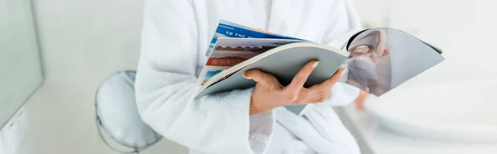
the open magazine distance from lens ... 120 centimetres
